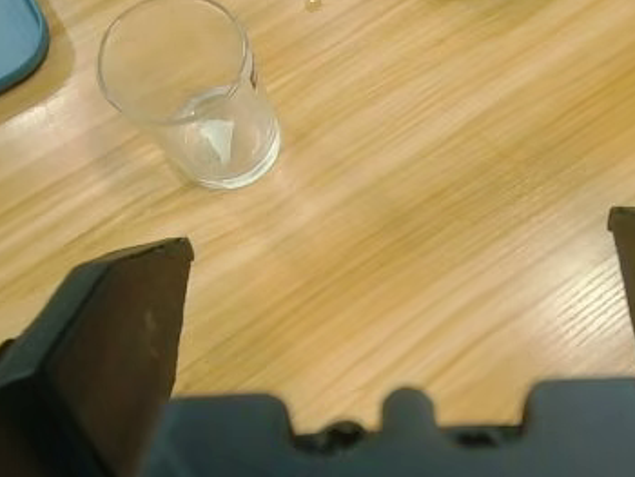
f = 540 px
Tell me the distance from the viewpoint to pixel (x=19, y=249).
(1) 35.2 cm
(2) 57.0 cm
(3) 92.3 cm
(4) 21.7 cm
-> 1
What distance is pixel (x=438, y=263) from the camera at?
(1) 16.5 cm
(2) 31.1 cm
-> 2
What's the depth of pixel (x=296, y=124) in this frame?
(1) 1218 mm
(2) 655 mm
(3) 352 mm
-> 3
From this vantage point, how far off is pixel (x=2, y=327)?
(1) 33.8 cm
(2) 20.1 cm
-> 1
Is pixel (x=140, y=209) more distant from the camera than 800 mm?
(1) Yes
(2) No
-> 2
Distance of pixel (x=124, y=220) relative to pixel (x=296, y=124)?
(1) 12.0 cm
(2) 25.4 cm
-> 1
